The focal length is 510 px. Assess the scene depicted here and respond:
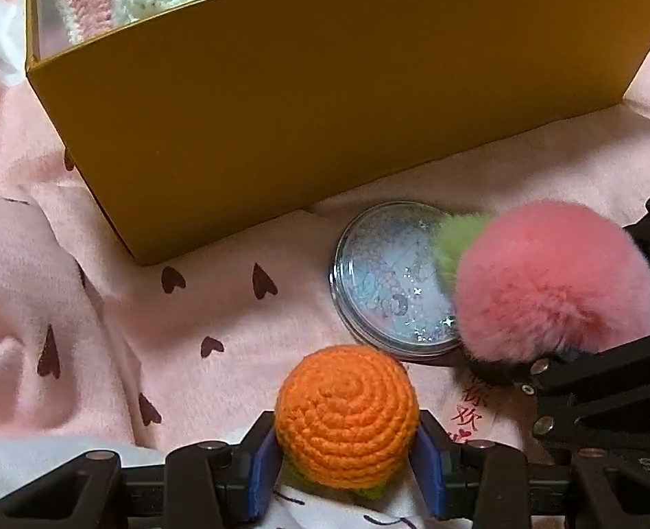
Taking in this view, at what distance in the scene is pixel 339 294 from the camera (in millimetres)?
213

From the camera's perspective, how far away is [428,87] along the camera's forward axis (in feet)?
0.65

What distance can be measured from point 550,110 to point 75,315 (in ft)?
0.81

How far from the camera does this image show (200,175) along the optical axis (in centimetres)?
18.6

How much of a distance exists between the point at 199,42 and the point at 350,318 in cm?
12.2

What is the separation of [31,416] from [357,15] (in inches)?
6.33

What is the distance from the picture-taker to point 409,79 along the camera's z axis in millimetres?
190

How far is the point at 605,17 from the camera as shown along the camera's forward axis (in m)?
0.20

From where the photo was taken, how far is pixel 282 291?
21.6 centimetres

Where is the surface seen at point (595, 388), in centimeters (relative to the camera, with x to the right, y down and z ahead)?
(8.2, 3.6, 13.6)

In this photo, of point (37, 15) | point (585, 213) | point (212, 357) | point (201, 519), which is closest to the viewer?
point (201, 519)

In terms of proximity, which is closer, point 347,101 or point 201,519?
point 201,519

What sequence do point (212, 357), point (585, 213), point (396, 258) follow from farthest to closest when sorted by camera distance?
point (396, 258) > point (212, 357) > point (585, 213)

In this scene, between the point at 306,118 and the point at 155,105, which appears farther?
the point at 306,118

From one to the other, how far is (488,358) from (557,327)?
28mm

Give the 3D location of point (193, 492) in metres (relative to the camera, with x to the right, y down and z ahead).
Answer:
(-0.023, 0.039, 0.081)

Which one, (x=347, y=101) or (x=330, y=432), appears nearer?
(x=330, y=432)

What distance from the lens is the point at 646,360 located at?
0.12m

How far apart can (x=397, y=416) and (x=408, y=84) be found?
5.12 inches

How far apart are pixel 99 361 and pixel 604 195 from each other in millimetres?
241

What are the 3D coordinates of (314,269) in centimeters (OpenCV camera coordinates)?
(-0.5, 0.2, 22.2)

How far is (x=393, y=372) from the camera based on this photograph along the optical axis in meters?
0.13

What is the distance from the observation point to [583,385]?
0.14 m
